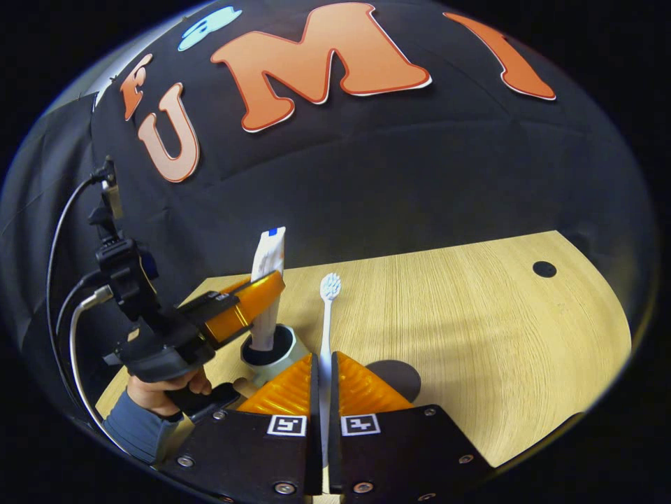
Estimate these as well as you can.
Q1. What's the range from the camera to point (353, 261)? I need it in inches.
A1. 20.5 inches

Q2. For this image, is point (347, 372) less than 7 inches away from the camera?
A2. Yes

Q3. how far away is point (304, 133) from the camera in this shot
I need it in inches.
A3. 13.5 inches

